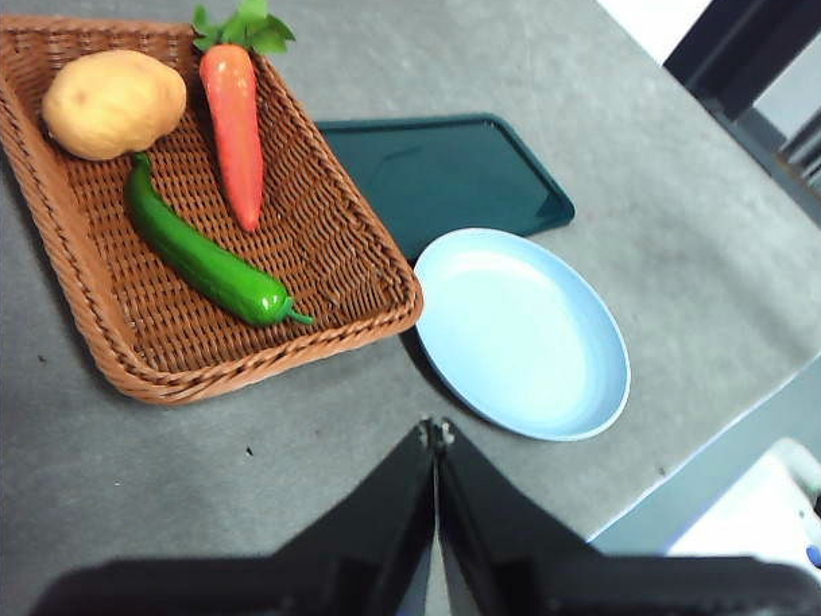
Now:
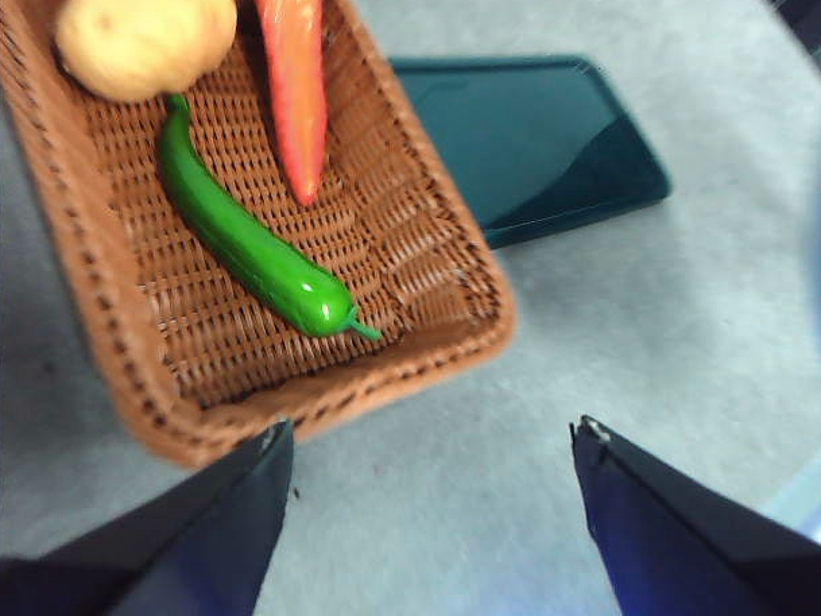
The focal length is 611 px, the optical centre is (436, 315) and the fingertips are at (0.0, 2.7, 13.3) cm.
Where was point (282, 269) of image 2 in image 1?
[228, 272]
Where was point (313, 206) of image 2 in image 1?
[256, 233]
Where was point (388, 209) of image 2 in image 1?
[318, 229]
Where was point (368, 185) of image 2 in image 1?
[301, 213]
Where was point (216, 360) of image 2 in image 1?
[177, 348]
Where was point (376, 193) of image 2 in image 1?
[308, 218]
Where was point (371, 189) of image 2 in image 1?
[303, 216]
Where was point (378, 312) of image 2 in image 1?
[314, 311]
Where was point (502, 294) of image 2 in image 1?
[411, 281]
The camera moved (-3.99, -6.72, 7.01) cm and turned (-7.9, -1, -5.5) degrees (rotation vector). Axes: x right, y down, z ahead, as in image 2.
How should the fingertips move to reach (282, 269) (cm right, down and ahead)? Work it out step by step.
Same point in image 1: (228, 272)
Lens distortion: small
Corrected for the turn = (228, 272) rotated by (7.9, 1, 5.5) degrees = (245, 167)
Parallax in y = 167 - 269 = -102 px
Pixels from centre = 167 - 315 = -148 px
Depth = (focal length · move down - pixels from centre · move ahead) / parallax = (611 · (-6.72) - (-148) · 7.01) / (-102) = (-4105.92 - (-1037.48)) / (-102) = -3068.44 / (-102) = 30.1 cm
Right of the camera = (x - centre x) · depth / focal length = (282 - 436) · 30.1 / 611 = -7.6 cm
Down from the camera = (y - centre y) · depth / focal length = (269 - 315) · 30.1 / 611 = -2.3 cm
From the fingertips = (right, down, depth) - fingertips = (-7.6, -2.3, 30.1) - (0.0, 2.7, 13.3) = (-7.6, -5.0, 16.8) cm
Between the fingers? no
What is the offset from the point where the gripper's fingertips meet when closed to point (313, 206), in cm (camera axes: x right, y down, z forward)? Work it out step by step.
Same point in image 1: (256, 233)
Lens distortion: small
Corrected for the turn = (256, 233) rotated by (7.9, 1, 5.5) degrees = (275, 129)
Parallax in y = 129 - 206 = -77 px
Pixels from centre = 129 - 315 = -186 px
Depth = (focal length · move down - pixels from centre · move ahead) / parallax = (611 · (-6.72) - (-186) · 7.01) / (-77) = (-4105.92 - (-1303.86)) / (-77) = -2802.06 / (-77) = 36.4 cm
Right of the camera = (x - centre x) · depth / focal length = (313 - 436) · 36.4 / 611 = -7.3 cm
Down from the camera = (y - centre y) · depth / focal length = (206 - 315) · 36.4 / 611 = -6.5 cm
From the fingertips = (right, down, depth) - fingertips = (-7.3, -6.5, 36.4) - (0.0, 2.7, 13.3) = (-7.3, -9.2, 23.1) cm
Between the fingers? no
